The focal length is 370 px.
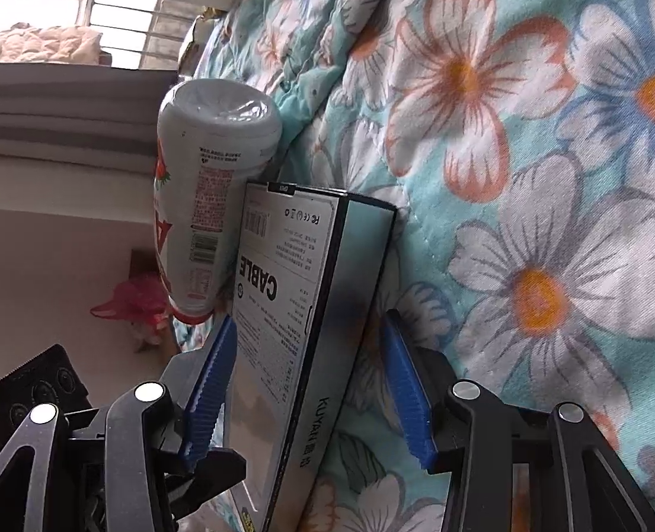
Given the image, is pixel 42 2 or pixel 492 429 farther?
pixel 42 2

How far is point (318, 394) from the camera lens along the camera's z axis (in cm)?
12.9

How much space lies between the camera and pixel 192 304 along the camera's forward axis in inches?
8.97

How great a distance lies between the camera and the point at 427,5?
3.99 inches

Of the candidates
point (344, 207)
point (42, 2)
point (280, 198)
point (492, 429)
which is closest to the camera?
point (492, 429)

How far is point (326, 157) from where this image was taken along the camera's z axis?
0.158 meters

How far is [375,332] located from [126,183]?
58.90 inches

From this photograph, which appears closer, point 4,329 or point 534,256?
point 534,256

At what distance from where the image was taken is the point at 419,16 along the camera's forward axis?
4.16 inches

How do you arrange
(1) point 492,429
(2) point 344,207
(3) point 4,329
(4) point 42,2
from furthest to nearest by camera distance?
(4) point 42,2
(3) point 4,329
(2) point 344,207
(1) point 492,429

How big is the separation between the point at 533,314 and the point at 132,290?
1.522 metres

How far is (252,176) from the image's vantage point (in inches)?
6.76

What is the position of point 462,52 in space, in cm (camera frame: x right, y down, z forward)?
(4.3, -6.5, 9.3)

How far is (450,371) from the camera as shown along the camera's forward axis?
91 mm

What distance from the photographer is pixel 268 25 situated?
20.7 centimetres

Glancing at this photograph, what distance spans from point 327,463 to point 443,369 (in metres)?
0.090

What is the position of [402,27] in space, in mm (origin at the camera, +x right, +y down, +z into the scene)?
(29, -88, 114)

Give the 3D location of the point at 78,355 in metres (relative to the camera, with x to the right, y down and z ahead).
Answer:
(-1.120, 0.436, 1.344)

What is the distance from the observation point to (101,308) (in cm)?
130.7

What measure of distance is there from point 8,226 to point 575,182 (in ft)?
5.187

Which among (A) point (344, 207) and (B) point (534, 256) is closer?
(B) point (534, 256)

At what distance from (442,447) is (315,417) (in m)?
0.071

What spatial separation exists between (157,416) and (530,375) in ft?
0.293
